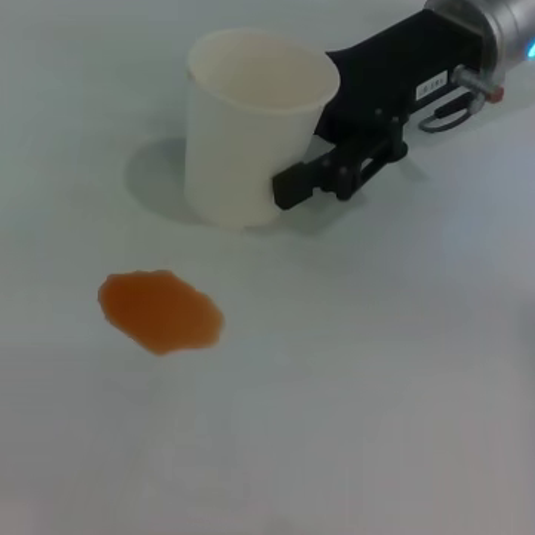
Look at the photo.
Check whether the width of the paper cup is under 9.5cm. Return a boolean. True
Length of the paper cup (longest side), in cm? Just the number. 9.6
